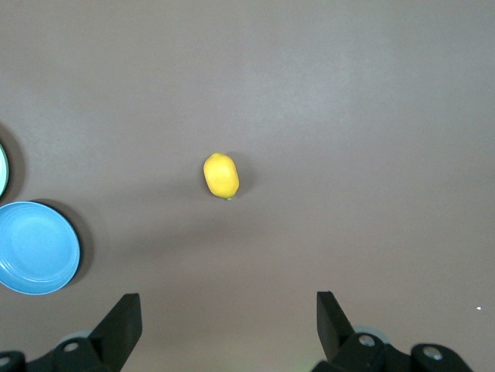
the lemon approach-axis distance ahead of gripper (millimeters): 379
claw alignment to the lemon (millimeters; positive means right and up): -39, 50
